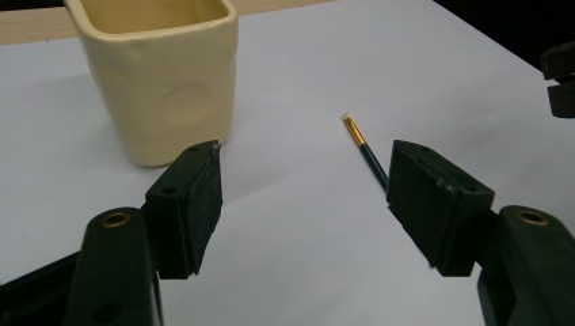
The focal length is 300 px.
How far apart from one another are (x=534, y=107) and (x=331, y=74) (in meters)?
0.275

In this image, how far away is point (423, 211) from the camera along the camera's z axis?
0.280 ft

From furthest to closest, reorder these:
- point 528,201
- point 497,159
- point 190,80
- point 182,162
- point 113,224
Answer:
1. point 497,159
2. point 528,201
3. point 190,80
4. point 182,162
5. point 113,224

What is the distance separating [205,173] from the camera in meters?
0.087

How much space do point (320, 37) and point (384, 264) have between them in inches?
11.66

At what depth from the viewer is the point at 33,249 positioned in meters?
0.177

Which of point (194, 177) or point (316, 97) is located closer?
point (194, 177)

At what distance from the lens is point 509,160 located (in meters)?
0.309

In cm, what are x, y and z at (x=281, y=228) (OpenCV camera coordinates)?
(-0.4, 4.8, 21.5)

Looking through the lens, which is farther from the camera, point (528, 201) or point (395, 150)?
point (528, 201)

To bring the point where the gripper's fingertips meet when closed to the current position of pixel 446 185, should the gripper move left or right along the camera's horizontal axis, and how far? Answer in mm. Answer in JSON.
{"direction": "right", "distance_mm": 37}

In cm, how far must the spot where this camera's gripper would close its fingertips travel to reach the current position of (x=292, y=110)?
19.0

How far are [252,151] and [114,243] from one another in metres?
0.192

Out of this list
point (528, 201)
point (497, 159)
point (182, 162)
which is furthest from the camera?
point (497, 159)

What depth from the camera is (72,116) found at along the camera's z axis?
0.241 m

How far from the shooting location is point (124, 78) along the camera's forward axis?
154 millimetres

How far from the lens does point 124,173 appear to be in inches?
8.61

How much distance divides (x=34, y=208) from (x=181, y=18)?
16.6 cm

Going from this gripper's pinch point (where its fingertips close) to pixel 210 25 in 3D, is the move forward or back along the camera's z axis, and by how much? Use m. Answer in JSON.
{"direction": "forward", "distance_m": 0.049}

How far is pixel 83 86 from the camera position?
10.38 inches

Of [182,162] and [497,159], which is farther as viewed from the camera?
[497,159]

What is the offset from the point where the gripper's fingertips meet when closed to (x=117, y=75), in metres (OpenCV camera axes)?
(-0.093, -0.041, 0.044)

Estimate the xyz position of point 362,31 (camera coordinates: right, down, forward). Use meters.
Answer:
(0.107, -0.185, 0.414)

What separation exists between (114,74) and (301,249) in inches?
6.18

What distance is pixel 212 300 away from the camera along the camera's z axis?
0.178 metres

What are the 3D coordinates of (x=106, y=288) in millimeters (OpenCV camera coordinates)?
(-33, 23, 53)

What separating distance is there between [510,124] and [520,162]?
0.062 metres
